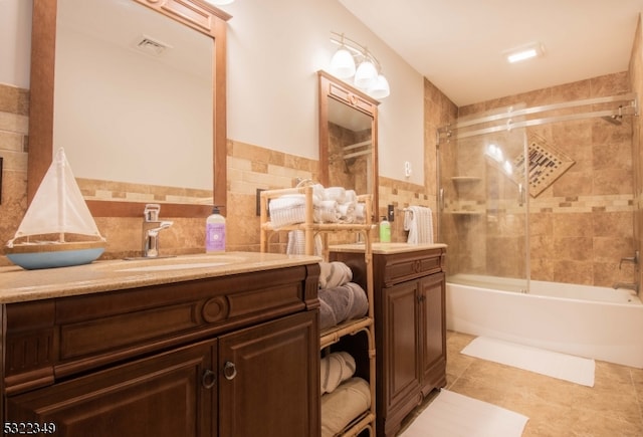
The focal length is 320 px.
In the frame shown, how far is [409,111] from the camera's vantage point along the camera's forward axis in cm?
293

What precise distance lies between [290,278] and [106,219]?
672 mm

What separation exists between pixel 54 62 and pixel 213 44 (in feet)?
2.00

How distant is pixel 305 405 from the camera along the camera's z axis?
3.37ft

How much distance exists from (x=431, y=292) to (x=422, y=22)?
6.45ft

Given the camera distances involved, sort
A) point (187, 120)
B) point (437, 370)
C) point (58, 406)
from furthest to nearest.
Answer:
point (437, 370), point (187, 120), point (58, 406)

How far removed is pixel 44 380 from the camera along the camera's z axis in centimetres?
56

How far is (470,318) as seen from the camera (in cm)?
298

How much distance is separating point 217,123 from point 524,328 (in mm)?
2852

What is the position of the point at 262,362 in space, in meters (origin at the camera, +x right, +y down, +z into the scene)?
(-0.17, 0.41, 0.90)

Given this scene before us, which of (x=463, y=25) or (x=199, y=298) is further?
(x=463, y=25)

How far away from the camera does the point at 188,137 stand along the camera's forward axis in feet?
4.37

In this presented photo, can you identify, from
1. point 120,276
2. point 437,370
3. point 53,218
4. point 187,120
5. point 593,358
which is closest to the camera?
point 120,276

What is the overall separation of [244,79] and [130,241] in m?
0.90

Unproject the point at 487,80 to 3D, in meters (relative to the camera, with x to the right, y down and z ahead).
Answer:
(1.75, -1.45, 3.37)

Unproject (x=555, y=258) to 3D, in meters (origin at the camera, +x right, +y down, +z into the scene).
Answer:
(2.54, 0.44, 3.48)

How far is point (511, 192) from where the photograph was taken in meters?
3.14

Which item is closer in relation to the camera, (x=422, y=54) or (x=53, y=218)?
(x=53, y=218)

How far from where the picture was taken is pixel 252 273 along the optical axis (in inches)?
34.6

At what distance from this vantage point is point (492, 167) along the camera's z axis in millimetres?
3219

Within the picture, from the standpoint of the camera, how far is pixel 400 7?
7.24 ft

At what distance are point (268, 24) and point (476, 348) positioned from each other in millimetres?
2779

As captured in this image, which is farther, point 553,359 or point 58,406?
point 553,359
